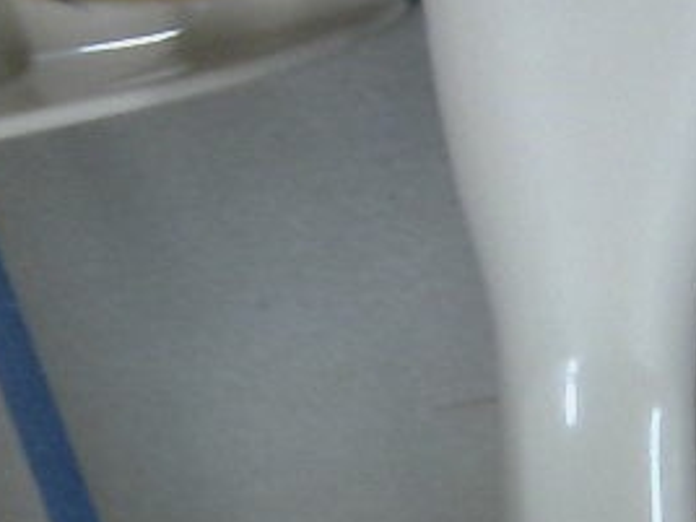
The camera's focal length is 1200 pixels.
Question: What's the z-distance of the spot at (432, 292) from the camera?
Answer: approx. 21.6 cm

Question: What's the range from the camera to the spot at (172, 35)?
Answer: approx. 21.7 cm

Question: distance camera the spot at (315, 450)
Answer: approx. 22.7 cm

